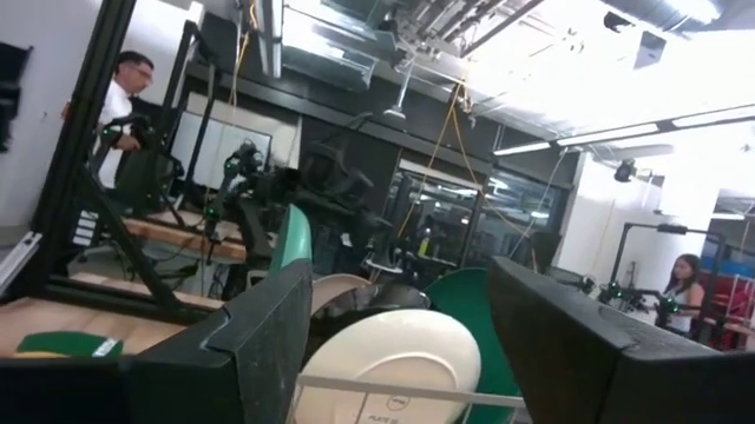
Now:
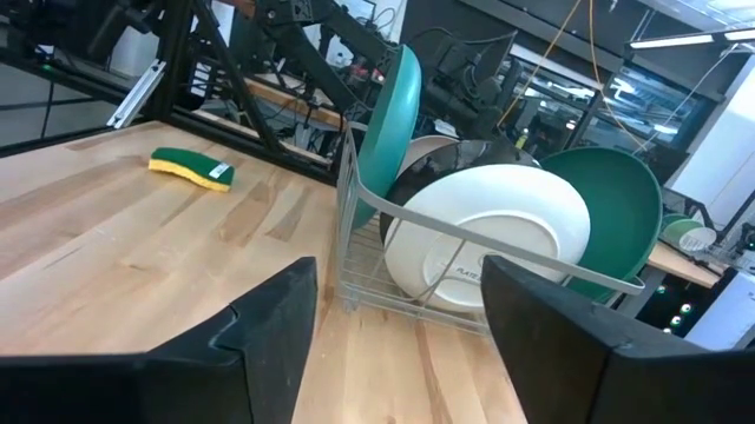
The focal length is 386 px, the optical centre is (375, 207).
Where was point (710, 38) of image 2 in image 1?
[548, 144]
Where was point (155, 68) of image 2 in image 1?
[28, 242]
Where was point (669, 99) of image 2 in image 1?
[535, 190]
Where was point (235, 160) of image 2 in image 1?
[124, 329]
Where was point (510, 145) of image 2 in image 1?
[399, 283]
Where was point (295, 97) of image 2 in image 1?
[195, 234]
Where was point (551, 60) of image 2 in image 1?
[435, 169]
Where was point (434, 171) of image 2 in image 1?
[335, 316]
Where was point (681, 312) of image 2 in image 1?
hidden
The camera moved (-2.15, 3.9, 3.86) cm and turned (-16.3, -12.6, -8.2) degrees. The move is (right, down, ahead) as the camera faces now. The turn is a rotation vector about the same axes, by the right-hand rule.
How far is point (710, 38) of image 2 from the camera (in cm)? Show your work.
In image 1: (548, 144)
Lens distortion: small
Corrected for the turn = (548, 144) rotated by (16.3, 12.6, 8.2) degrees = (705, 43)
Parallax in x = 705 − 710 = -5 px, too small to triangulate
Depth ≈ 338.8 cm
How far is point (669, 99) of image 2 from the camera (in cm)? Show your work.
In image 1: (535, 190)
Lens distortion: small
Corrected for the turn = (535, 190) rotated by (16.3, 12.6, 8.2) degrees = (668, 100)
Parallax in x = 668 − 669 = -1 px, too small to triangulate
Depth ≈ 398.1 cm
